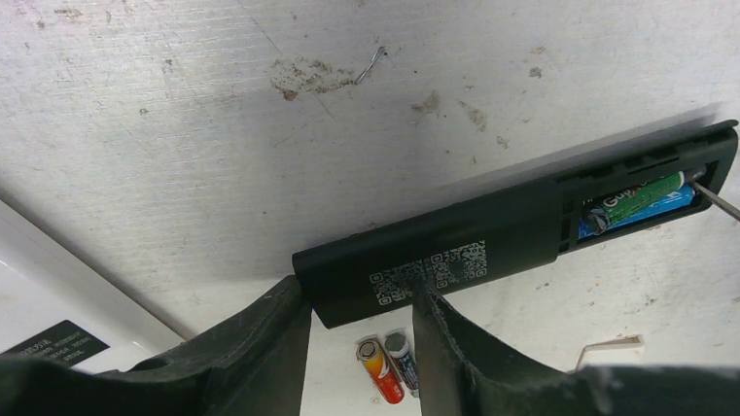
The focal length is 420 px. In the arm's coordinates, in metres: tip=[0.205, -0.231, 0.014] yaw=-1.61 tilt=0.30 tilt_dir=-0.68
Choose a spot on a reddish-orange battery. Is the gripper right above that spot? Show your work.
Reddish-orange battery: pixel (369, 350)
Where the gripper would land: (359, 286)
Gap right in the picture ~ 0.004 m
Gap up in the picture ~ -0.047 m
Picture right, in the arm's axes = (cos(yaw), sin(yaw)) = (cos(-1.61), sin(-1.61)) = (-0.039, -0.999)
Picture up, in the arm's axes = (-sin(yaw), cos(yaw)) = (0.999, -0.039)
Move = gap right * picture right + gap up * picture up = 0.004 * (-0.039, -0.999) + (-0.047) * (0.999, -0.039) = (-0.047, -0.002) m
Goal = tip + move = (0.205, -0.231) + (-0.047, -0.002) = (0.158, -0.233) m
Length of the move = sqrt((-0.047)**2 + (-0.002)**2) = 0.047 m
Lined up (within 0.02 m)? 0.047 >= 0.02, so no
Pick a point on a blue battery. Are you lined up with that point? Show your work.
Blue battery: pixel (681, 196)
Where the gripper would land: (359, 286)
Gap right in the picture ~ 0.114 m
Gap up in the picture ~ 0.026 m
Picture right, in the arm's axes = (cos(yaw), sin(yaw)) = (cos(-1.61), sin(-1.61)) = (-0.039, -0.999)
Picture up, in the arm's axes = (-sin(yaw), cos(yaw)) = (0.999, -0.039)
Move = gap right * picture right + gap up * picture up = 0.114 * (-0.039, -0.999) + 0.026 * (0.999, -0.039) = (0.022, -0.115) m
Goal = tip + move = (0.205, -0.231) + (0.022, -0.115) = (0.227, -0.346) m
Length of the move = sqrt(0.022**2 + (-0.115)**2) = 0.117 m
Lined up (within 0.02 m)? 0.117 >= 0.02, so no
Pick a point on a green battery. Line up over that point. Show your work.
Green battery: pixel (620, 204)
Where the gripper would land: (359, 286)
Gap right in the picture ~ 0.088 m
Gap up in the picture ~ 0.027 m
Picture right, in the arm's axes = (cos(yaw), sin(yaw)) = (cos(-1.61), sin(-1.61)) = (-0.039, -0.999)
Picture up, in the arm's axes = (-sin(yaw), cos(yaw)) = (0.999, -0.039)
Move = gap right * picture right + gap up * picture up = 0.088 * (-0.039, -0.999) + 0.027 * (0.999, -0.039) = (0.024, -0.089) m
Goal = tip + move = (0.205, -0.231) + (0.024, -0.089) = (0.229, -0.320) m
Length of the move = sqrt(0.024**2 + (-0.089)**2) = 0.092 m
Lined up already (within 0.02 m)? 0.092 >= 0.02, so no
